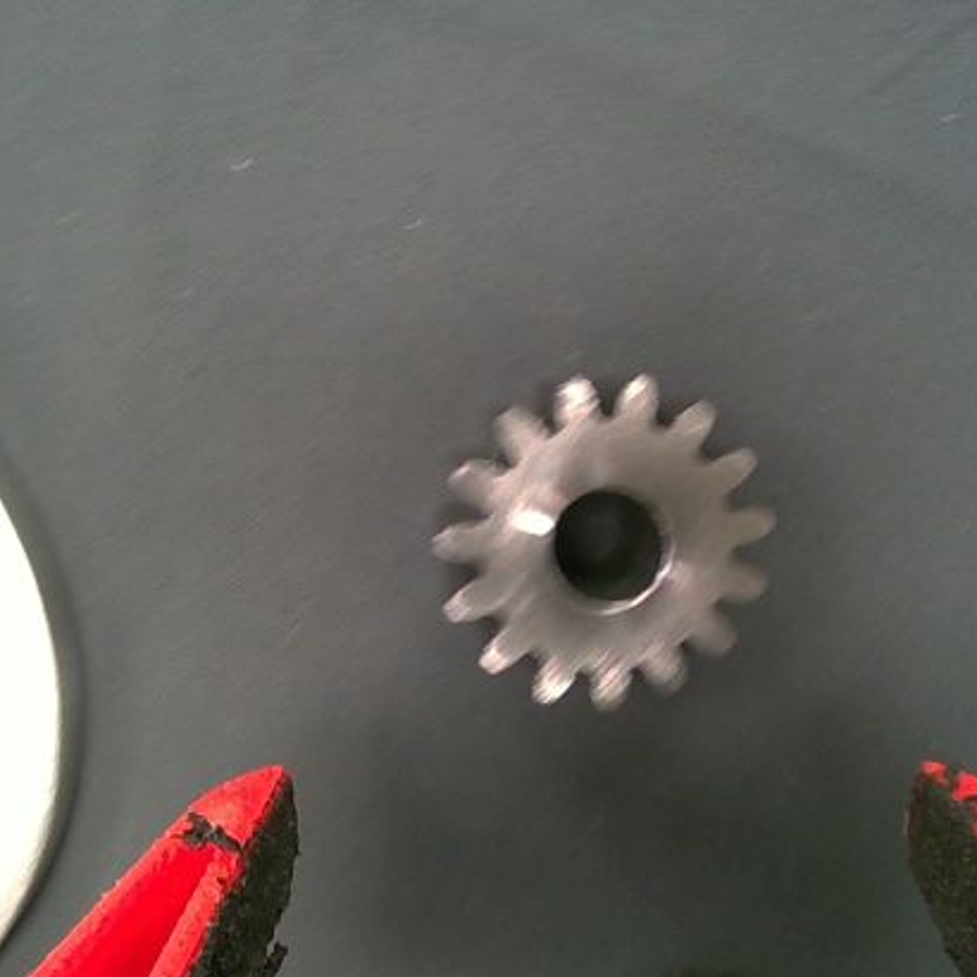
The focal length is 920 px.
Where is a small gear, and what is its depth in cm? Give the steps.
Pixel: (604, 542)
Edges: (507, 413), (681, 646)
Size in the image = √((681 − 507)² + (646 − 413)²) = 291 px
True size ≈ 4.2 cm
Depth = focal length × true size / size in the image = 920 × 4.2 / 291 = 13.3 cm
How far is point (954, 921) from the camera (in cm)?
8.5
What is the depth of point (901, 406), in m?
0.140
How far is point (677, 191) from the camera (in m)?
0.130
